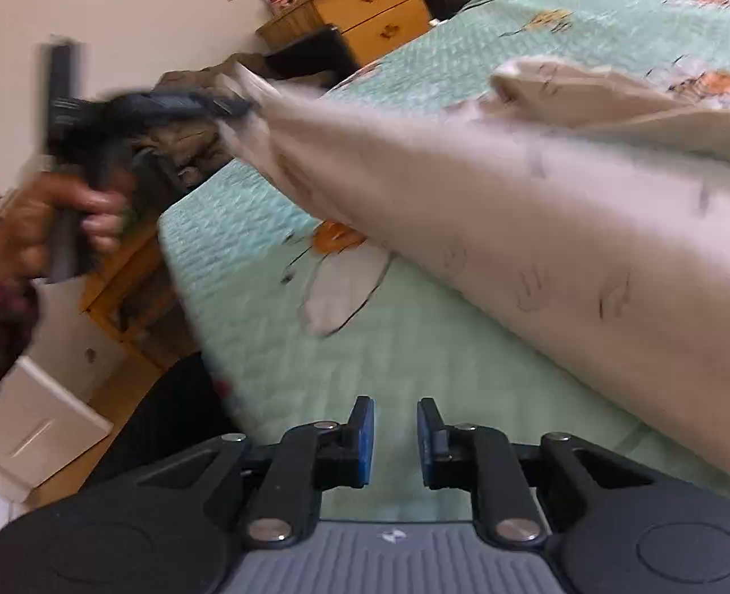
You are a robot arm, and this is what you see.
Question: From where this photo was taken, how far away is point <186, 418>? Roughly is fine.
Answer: 12 inches.

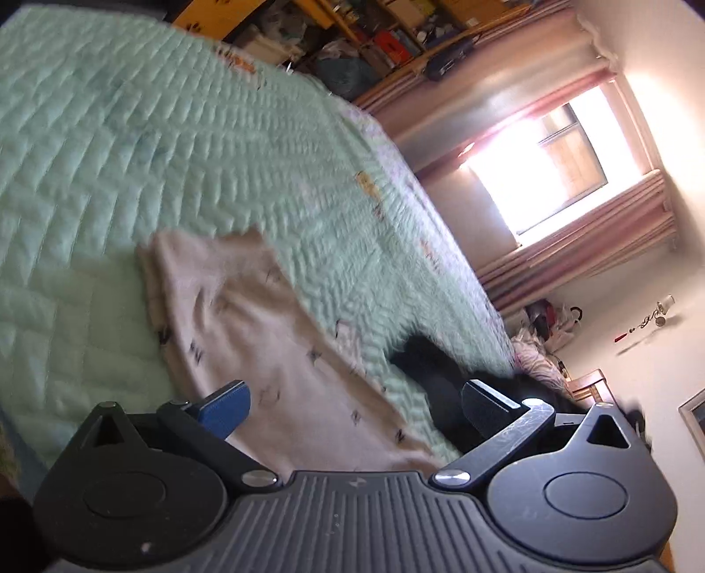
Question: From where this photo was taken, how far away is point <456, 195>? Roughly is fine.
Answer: 94 inches.

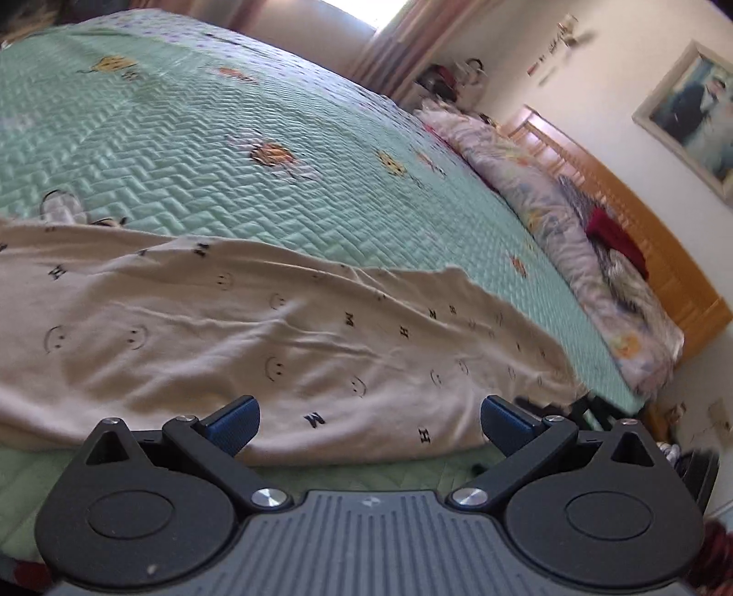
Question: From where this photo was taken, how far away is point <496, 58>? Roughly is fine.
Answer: 82 inches.

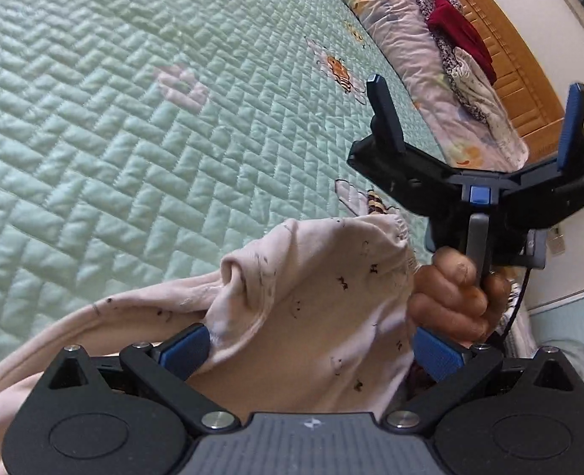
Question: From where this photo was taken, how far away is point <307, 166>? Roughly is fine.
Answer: 11 inches.

